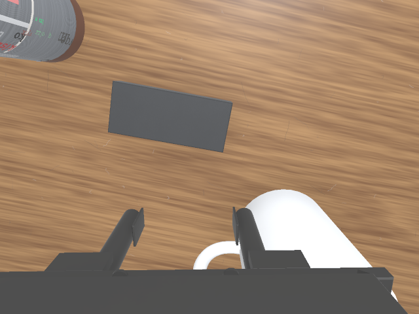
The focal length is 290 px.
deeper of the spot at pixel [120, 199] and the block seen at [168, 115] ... The spot at pixel [120, 199]
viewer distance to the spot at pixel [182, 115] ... 21.7cm
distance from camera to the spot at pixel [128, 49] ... 22.6cm
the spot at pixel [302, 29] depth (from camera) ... 22.3cm
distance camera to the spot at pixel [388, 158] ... 24.8cm
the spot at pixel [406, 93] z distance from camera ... 23.5cm
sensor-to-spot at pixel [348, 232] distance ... 26.6cm
